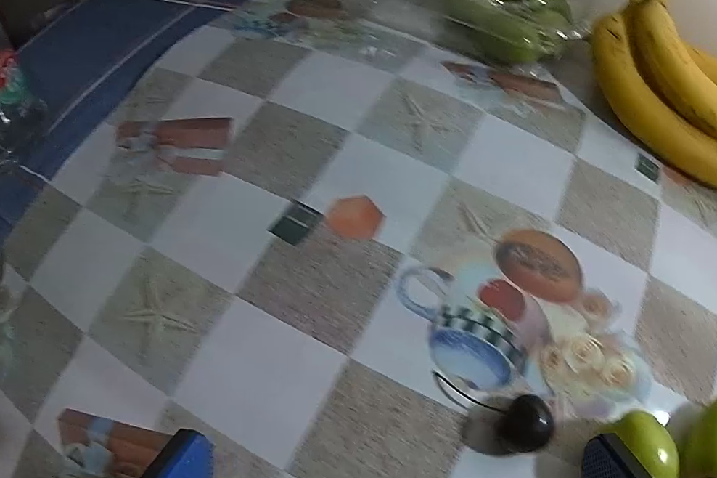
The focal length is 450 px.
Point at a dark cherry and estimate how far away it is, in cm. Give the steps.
Pixel: (528, 421)
Opposite edges: (511, 451), (542, 399)
Size in the image = sqrt((542 - 511)^2 + (451 - 399)^2) = 61 px
Actual size: about 2.7 cm
Distance = focal length * actual size / size in the image = 450 * 2.7 / 61 = 19.9 cm
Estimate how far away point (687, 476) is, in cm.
18.2
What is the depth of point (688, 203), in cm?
26.1
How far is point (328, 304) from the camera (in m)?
0.216
